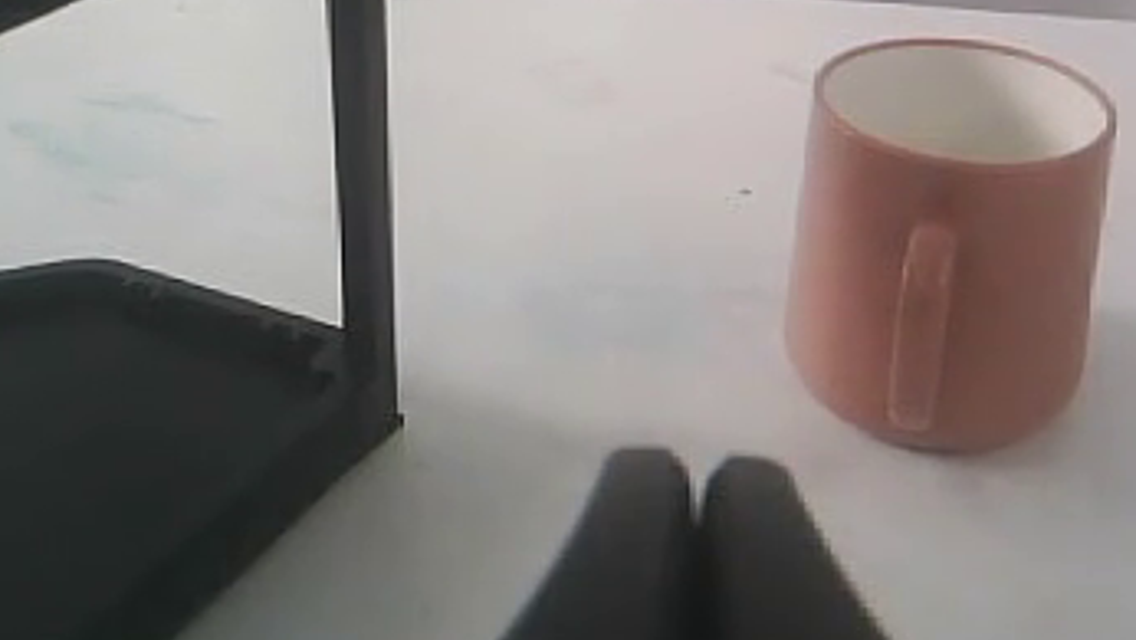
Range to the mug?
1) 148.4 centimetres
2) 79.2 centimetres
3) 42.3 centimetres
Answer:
3
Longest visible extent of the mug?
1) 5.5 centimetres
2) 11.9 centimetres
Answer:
2
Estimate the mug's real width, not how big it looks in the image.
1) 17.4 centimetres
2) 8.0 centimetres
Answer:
2
